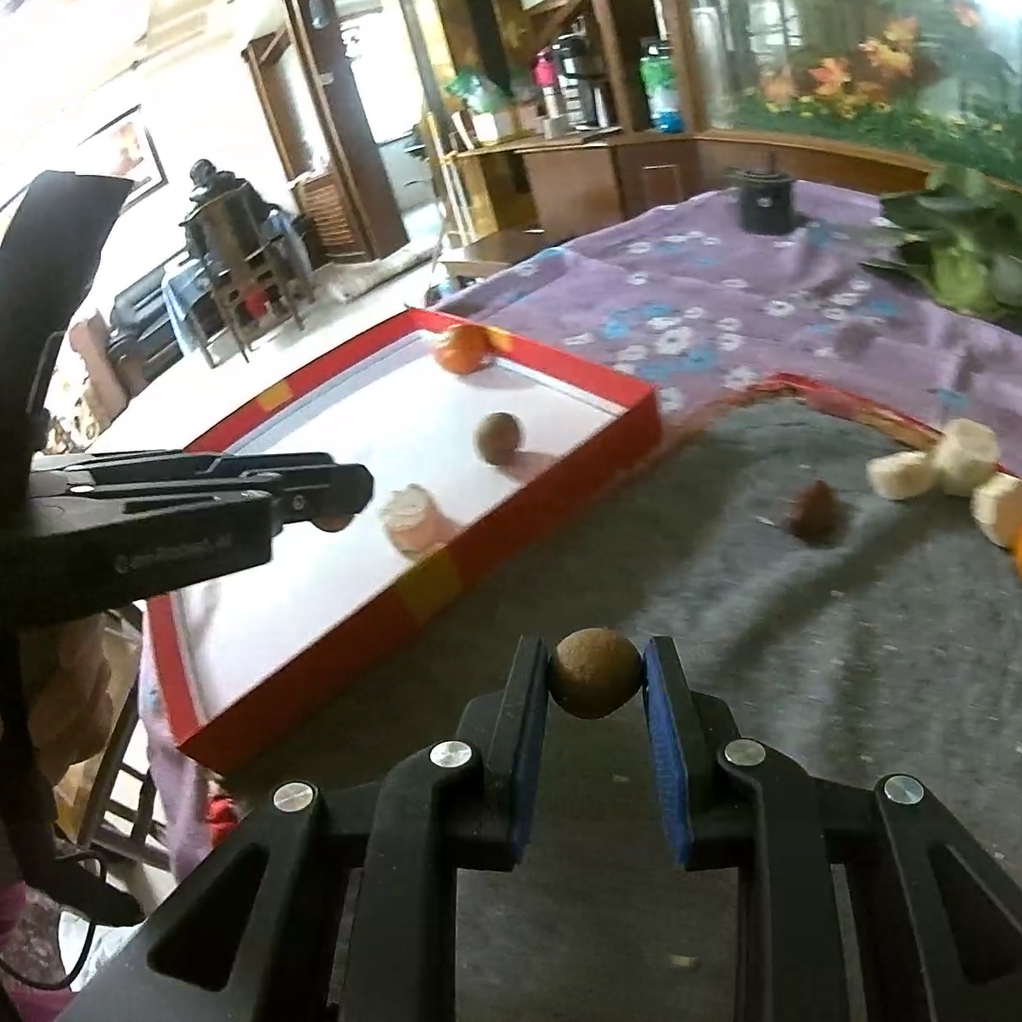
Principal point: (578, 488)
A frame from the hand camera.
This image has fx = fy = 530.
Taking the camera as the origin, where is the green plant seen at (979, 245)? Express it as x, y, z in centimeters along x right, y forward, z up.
[27.8, 25.4, 19.7]
